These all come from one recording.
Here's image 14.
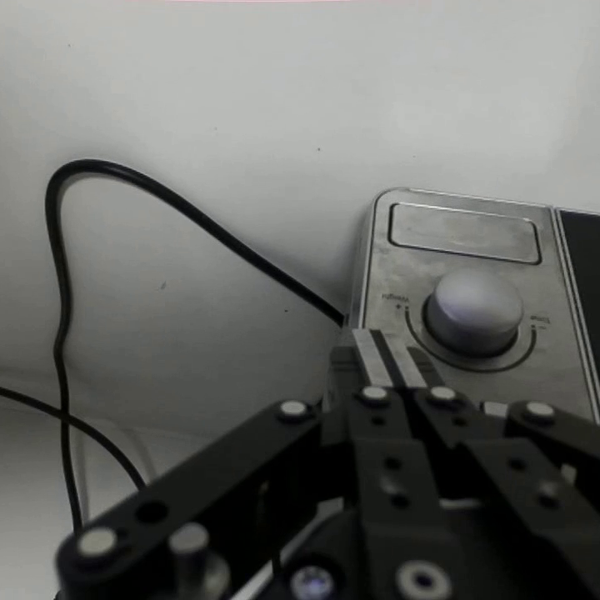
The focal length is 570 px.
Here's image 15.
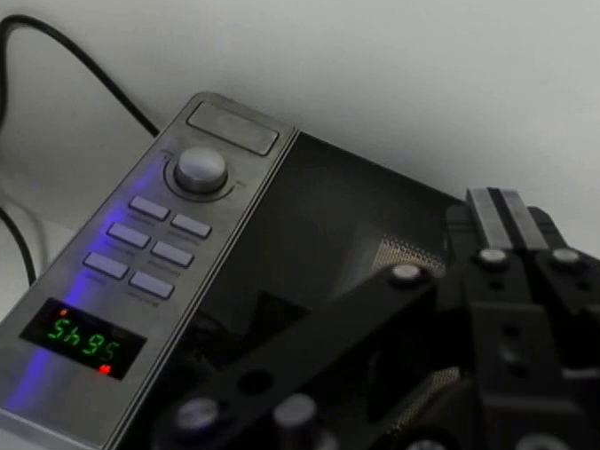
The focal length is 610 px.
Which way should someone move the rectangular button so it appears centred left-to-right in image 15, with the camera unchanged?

right

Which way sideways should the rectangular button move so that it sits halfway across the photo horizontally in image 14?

left

